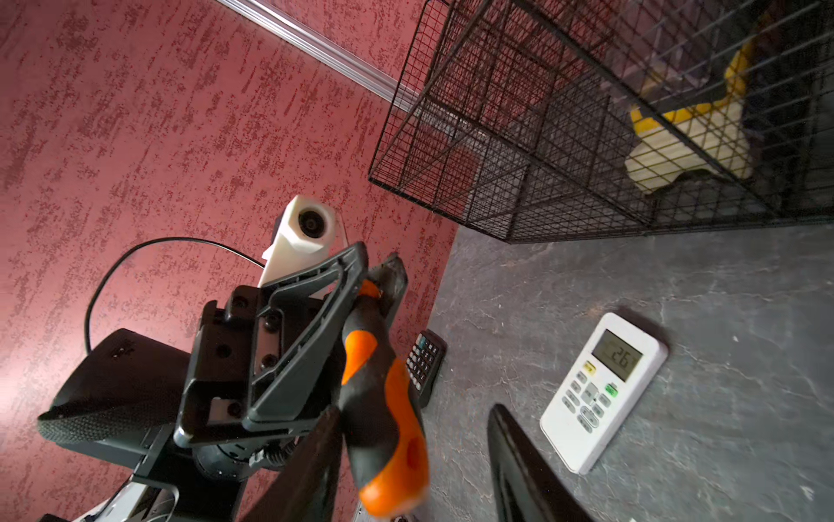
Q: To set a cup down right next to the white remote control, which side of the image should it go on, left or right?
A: Right
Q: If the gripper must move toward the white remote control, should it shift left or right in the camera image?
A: Right
